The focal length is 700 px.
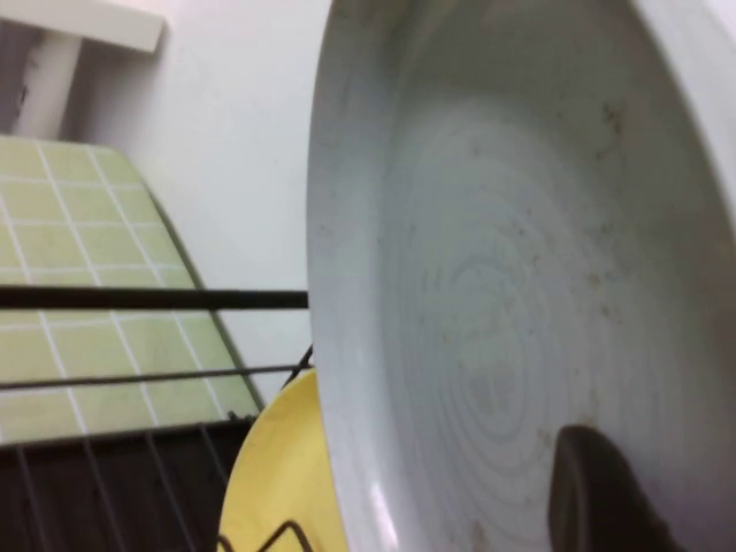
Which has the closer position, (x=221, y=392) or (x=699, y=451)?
(x=699, y=451)

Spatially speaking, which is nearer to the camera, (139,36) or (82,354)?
(82,354)

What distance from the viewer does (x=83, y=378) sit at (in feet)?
1.230

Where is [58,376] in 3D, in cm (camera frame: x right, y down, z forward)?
(-16.3, 4.5, 37.3)

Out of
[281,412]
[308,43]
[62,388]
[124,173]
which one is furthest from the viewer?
[124,173]

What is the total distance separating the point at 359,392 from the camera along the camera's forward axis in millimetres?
211

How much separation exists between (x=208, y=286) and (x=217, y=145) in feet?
0.349

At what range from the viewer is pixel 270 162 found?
473 millimetres

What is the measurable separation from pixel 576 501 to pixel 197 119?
1.668 feet

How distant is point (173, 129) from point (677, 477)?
1.752 ft

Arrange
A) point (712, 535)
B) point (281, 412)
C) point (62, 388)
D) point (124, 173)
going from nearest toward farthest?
1. point (712, 535)
2. point (281, 412)
3. point (62, 388)
4. point (124, 173)

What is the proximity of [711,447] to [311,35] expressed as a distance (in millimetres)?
391

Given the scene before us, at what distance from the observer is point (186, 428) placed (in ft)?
1.196

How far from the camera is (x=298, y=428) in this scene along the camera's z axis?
283 millimetres

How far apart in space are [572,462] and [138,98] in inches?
23.84

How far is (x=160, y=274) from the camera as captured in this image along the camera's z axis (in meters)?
0.468

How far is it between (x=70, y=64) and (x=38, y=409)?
42.7cm

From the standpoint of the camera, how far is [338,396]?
211 mm

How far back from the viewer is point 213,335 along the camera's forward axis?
449mm

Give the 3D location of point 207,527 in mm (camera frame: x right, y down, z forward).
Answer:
(-74, 111, 330)

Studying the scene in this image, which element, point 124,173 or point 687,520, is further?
point 124,173

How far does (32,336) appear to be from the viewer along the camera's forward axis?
1.261 feet

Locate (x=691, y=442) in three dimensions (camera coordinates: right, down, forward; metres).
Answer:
(0.051, 0.024, 0.110)
